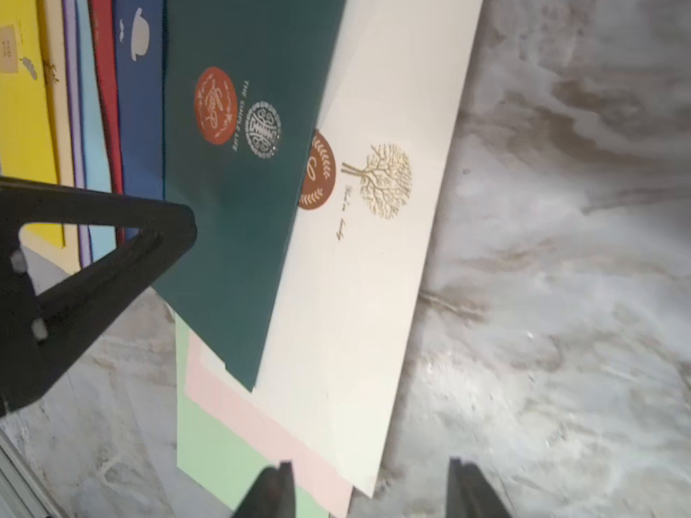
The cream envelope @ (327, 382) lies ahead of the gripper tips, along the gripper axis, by 9 cm.
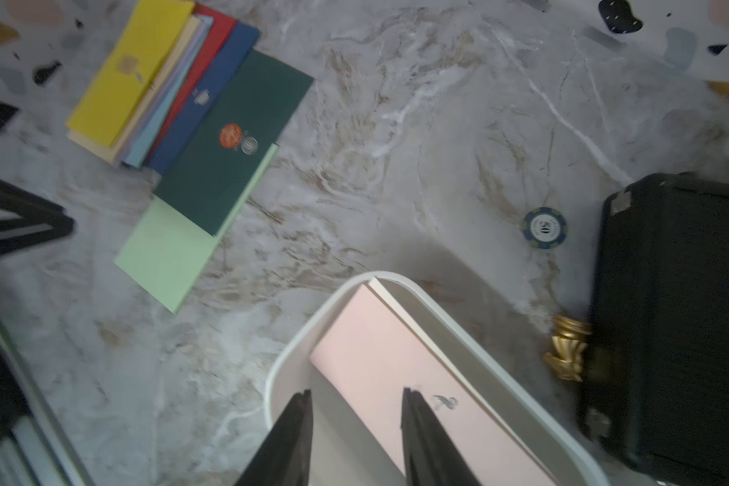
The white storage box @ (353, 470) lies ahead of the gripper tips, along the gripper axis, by 9 cm.
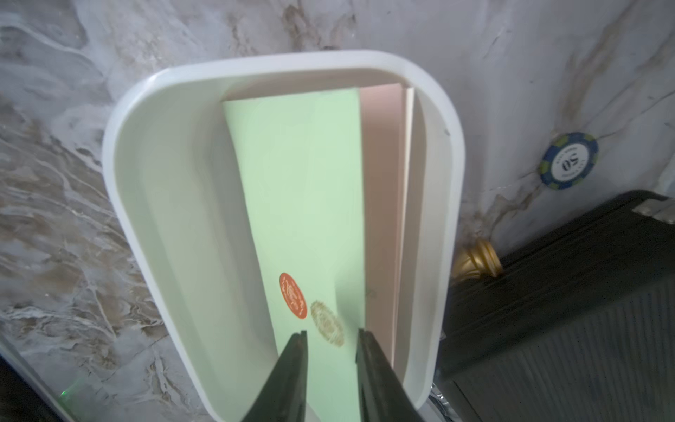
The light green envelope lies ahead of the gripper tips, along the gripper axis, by 4 cm.
